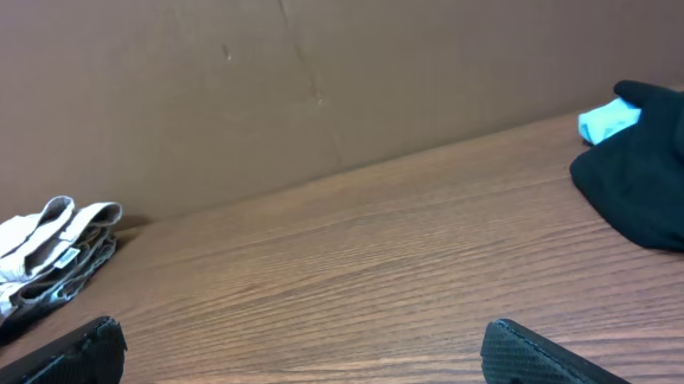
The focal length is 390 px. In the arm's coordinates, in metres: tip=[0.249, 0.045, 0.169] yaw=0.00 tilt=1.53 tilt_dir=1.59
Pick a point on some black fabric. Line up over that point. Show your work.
Black fabric: pixel (628, 173)
Going straight down, the gripper lands: below the picture
Error right in the picture ≈ 0.259 m
Error up in the picture ≈ 0.260 m
Picture right, in the arm's axes = (cos(yaw), sin(yaw)) = (cos(0.00), sin(0.00)) = (1.000, 0.000)
Picture up, in the arm's axes = (-sin(yaw), cos(yaw)) = (0.000, 1.000)
Move = error right × picture right + error up × picture up = 0.259 × (1.000, 0.000) + 0.260 × (0.000, 1.000) = (0.259, 0.260) m
New position = tip + move = (0.249, 0.045) + (0.259, 0.260) = (0.508, 0.305) m
Distance to move = √(0.259² + 0.260²) = 0.367 m
Already lined up (within 0.02 m)? 0.367 ≥ 0.02, so no
